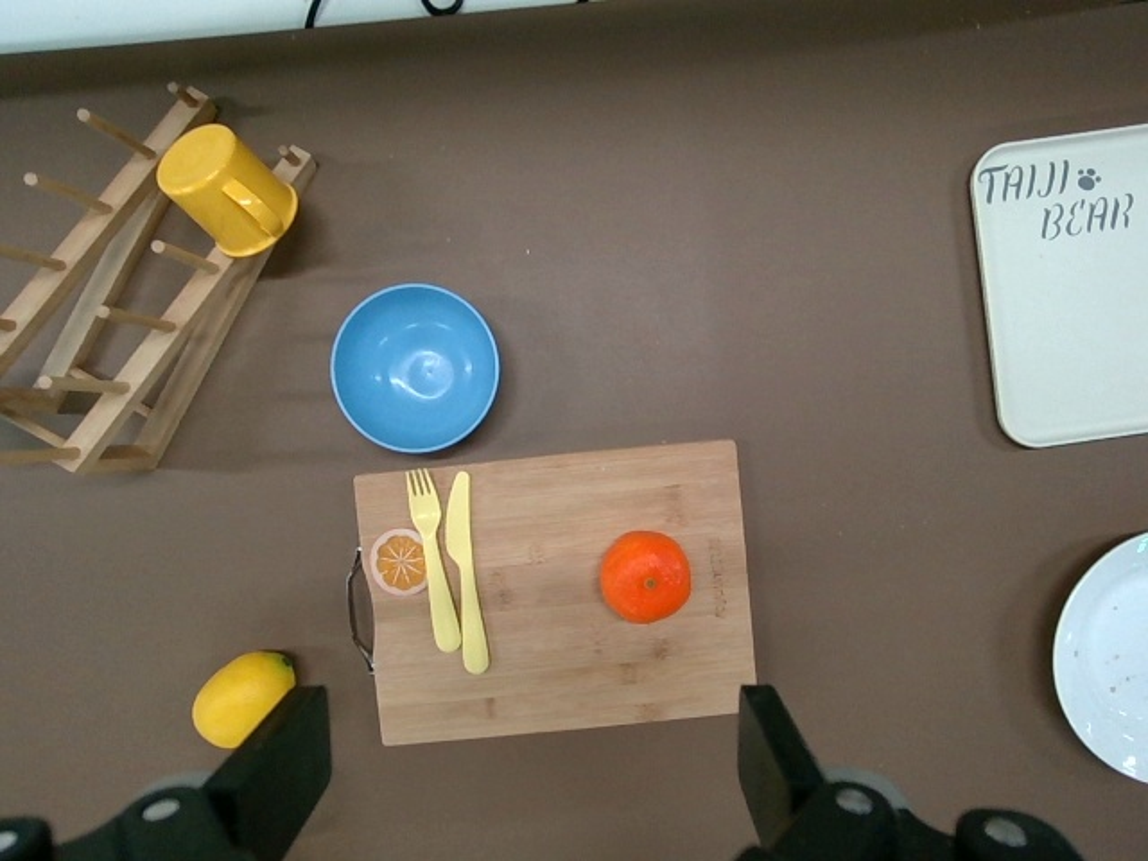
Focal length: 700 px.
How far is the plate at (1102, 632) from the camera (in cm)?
61.1
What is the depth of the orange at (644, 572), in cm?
54.8
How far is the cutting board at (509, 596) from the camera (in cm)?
60.3
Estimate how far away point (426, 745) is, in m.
0.612
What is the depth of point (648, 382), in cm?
60.9
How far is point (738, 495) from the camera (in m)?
0.597
